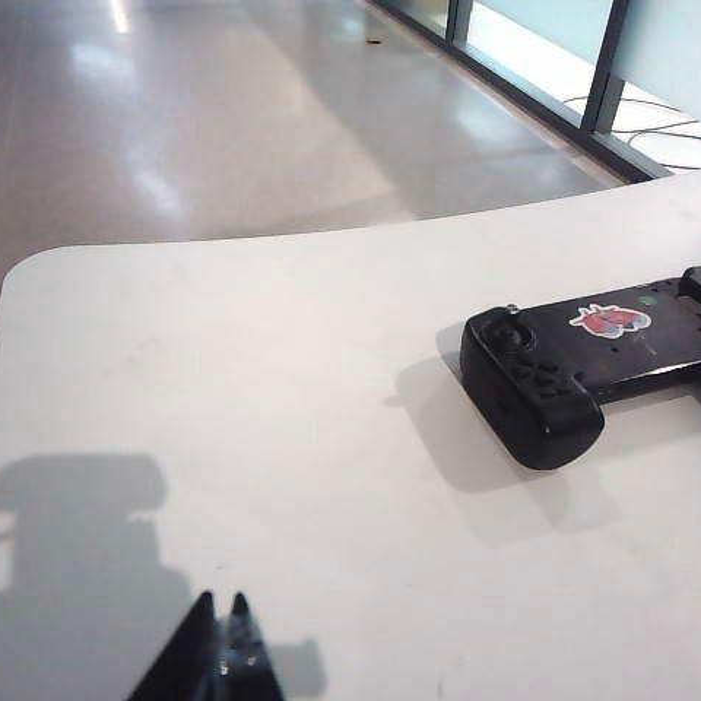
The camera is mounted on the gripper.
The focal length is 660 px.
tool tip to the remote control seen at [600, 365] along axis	28.3 centimeters
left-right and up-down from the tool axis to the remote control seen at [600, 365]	right 19.7 centimeters, down 12.2 centimeters
